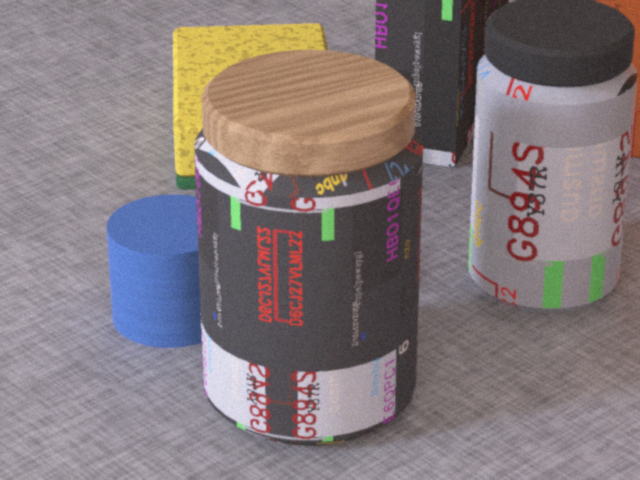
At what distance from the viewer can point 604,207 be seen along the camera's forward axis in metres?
0.708

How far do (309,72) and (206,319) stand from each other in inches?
3.70

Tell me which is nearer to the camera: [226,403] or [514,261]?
[226,403]

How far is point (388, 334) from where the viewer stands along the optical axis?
2.093ft

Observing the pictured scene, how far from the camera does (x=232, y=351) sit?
0.640m

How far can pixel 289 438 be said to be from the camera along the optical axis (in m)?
0.647

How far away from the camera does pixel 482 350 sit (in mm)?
708

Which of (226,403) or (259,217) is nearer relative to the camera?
(259,217)

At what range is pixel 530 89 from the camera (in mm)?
684

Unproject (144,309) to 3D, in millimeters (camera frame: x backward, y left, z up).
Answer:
(-703, 67, -26)

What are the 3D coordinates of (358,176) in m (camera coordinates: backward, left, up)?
(-0.604, -0.013, 0.021)

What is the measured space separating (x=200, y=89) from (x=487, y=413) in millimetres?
242

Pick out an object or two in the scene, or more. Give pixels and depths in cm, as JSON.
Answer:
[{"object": "jar", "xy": [309, 245], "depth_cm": 60.7}]

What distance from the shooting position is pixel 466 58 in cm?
82.6

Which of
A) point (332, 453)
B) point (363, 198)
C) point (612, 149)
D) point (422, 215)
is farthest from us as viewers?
point (422, 215)

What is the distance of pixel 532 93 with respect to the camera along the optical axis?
0.683m

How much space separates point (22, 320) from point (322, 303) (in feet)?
0.527

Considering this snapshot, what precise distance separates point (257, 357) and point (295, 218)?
5.8cm
